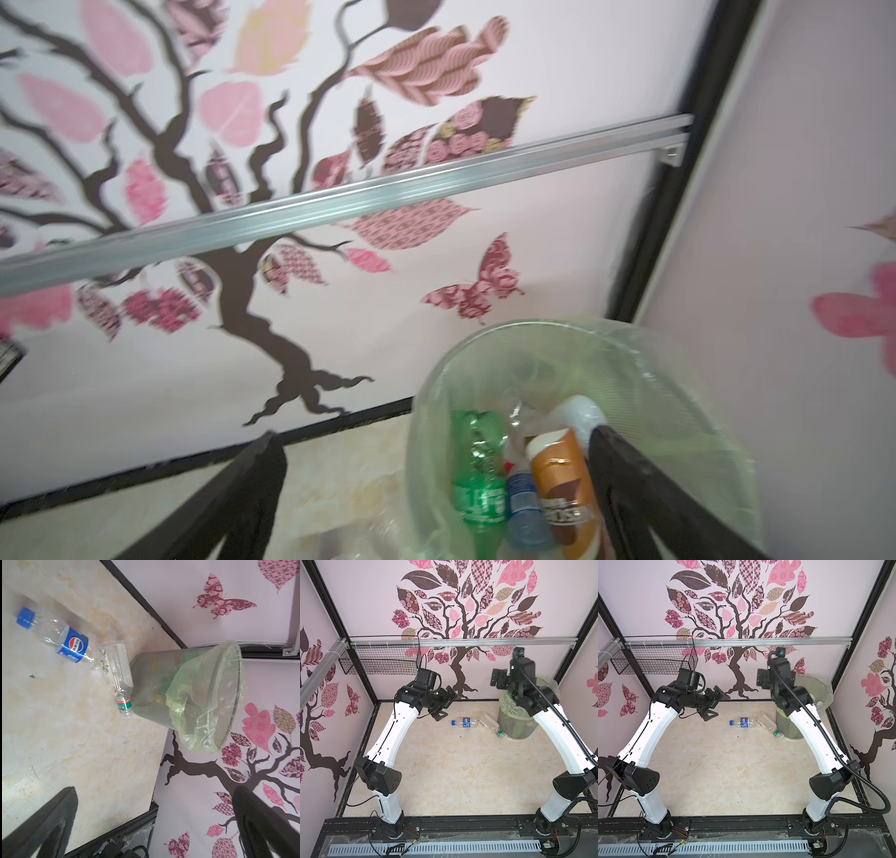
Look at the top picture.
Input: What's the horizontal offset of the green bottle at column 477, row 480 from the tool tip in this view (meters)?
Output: 0.049 m to the right.
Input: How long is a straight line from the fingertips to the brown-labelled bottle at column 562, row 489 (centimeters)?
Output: 30.0 cm.
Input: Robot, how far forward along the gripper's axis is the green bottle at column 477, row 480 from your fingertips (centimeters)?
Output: 14.3 cm.
